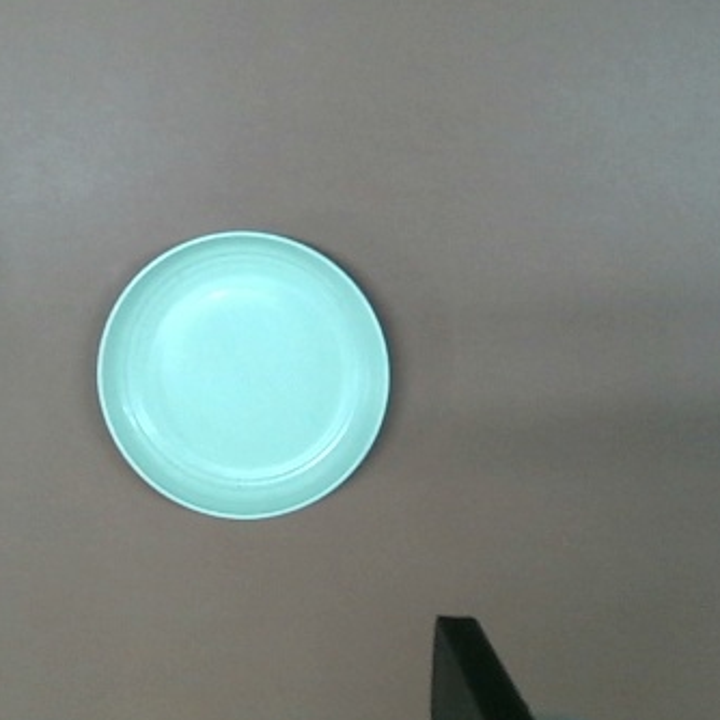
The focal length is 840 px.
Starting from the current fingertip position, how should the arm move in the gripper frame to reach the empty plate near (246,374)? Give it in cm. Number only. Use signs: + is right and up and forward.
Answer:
[+1.3, +0.6, +43.0]
